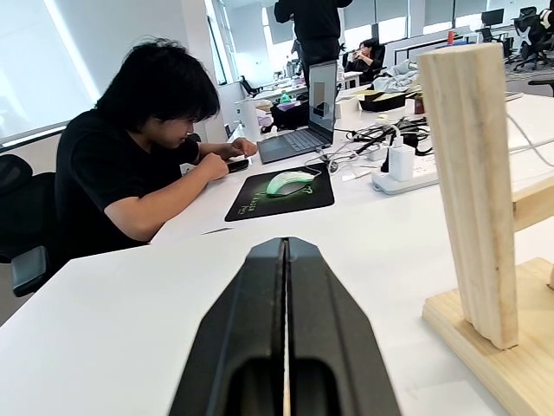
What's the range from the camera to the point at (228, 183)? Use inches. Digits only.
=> 31.1
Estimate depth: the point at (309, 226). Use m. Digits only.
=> 0.473
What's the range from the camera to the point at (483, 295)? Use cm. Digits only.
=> 19.1
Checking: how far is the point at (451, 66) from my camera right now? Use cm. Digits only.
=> 12.9
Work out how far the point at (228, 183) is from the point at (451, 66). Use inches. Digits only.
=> 27.9
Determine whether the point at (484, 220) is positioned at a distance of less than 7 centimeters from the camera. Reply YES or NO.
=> NO
